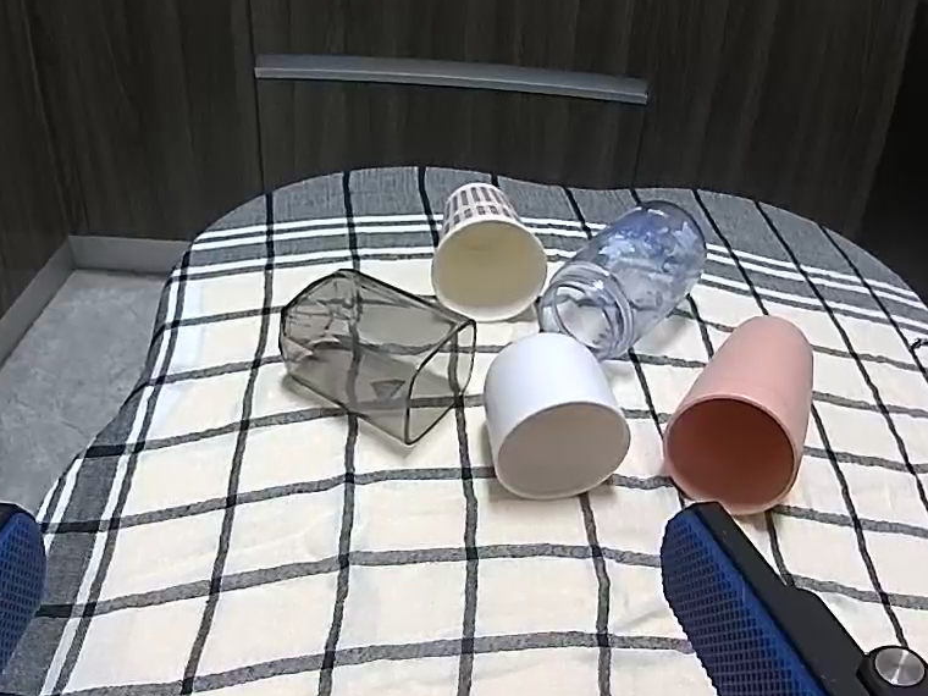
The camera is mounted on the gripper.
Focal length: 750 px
<question>If the pink cup at 738,435 and the white cup at 554,424 were packed into a tray keeping their left-to-right order from the photo, which end would the white cup at 554,424 go in, right or left?</question>
<answer>left</answer>
<question>Which edge of the photo, right or left, is the pink cup at 738,435 nearer to?</question>
<answer>right</answer>
